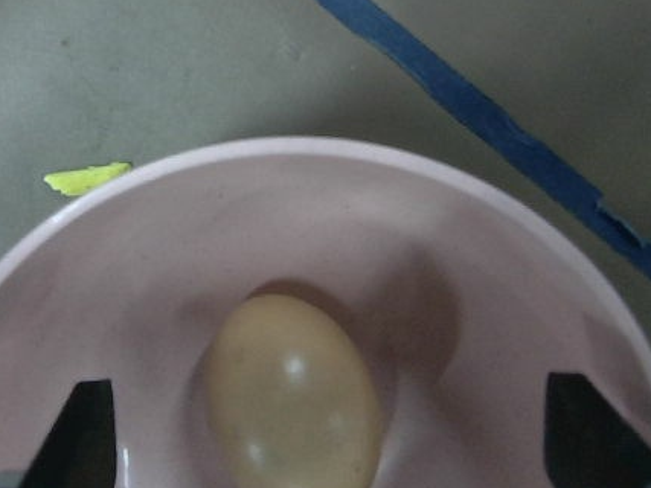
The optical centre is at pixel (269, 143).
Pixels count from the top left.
Give the 3D coordinates of the egg relative to the camera origin, in centimetres, with the axis convention x right, y down, z forward.
Answer:
(0.6, 6.4, 16.9)
